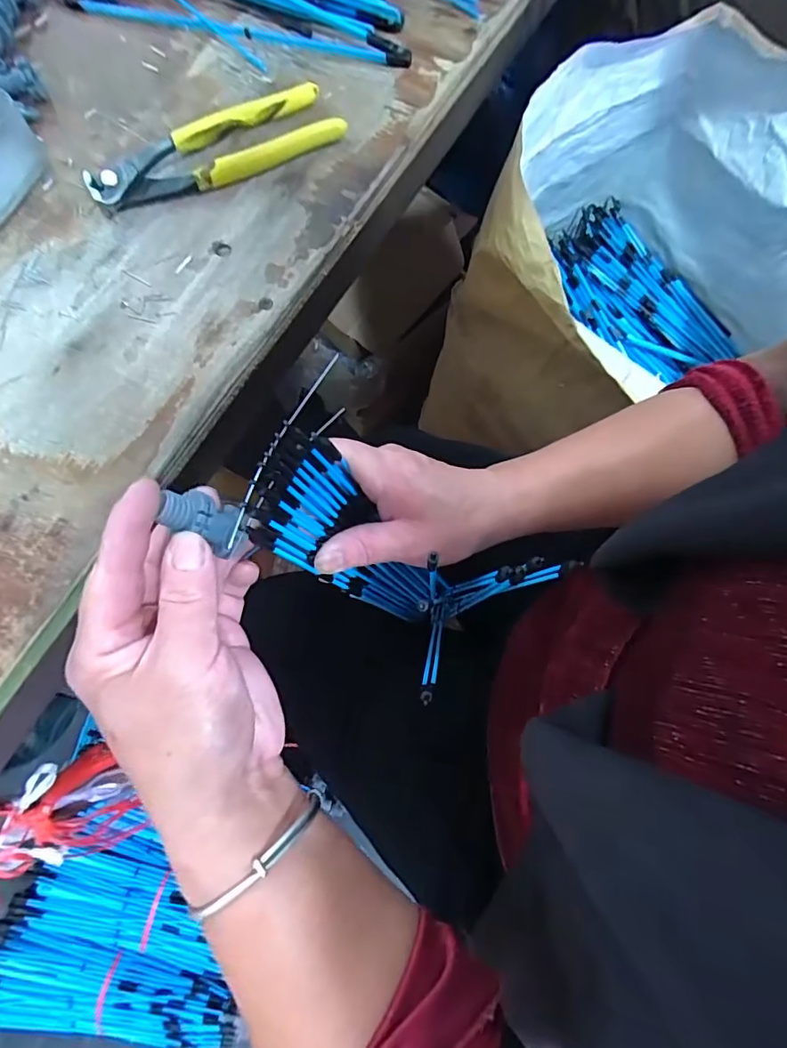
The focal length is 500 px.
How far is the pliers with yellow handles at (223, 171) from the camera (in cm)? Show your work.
Endpoints: (106, 209), (342, 118)
Actual size ≈ 16.3 cm
Size in pixels = √((342 − 106)² + (209 − 118)²) = 253 px
Distance = focal length × actual size / size in pixels = 500 × 16.3 / 253 = 32.2 cm
